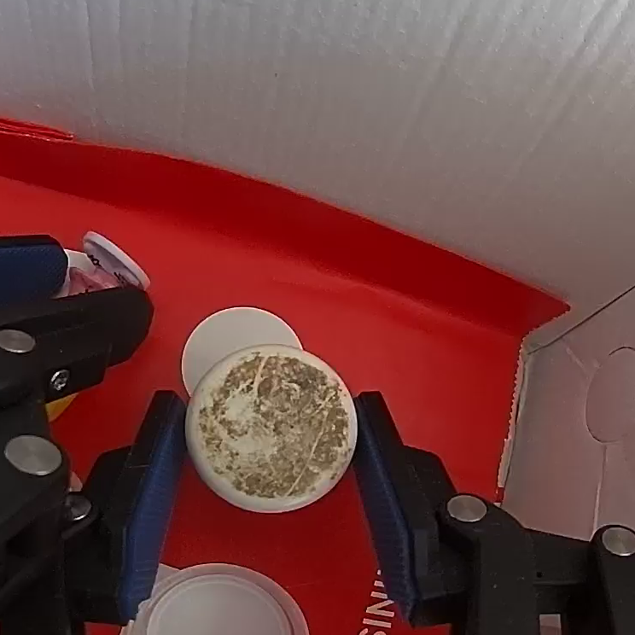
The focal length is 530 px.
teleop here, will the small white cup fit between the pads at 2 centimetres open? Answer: No
